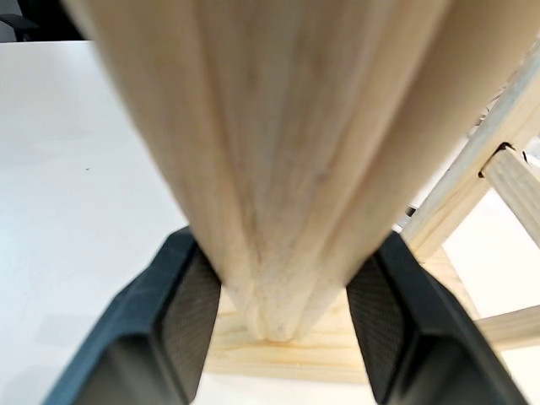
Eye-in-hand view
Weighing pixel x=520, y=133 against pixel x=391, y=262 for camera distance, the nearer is pixel x=391, y=262.
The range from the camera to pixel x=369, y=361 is 68mm.
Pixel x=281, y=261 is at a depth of 68mm.
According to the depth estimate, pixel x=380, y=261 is 62mm from the camera.
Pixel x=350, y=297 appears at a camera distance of 75mm.
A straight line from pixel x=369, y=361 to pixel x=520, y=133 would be 164mm long.
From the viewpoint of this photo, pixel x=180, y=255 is 63mm away.
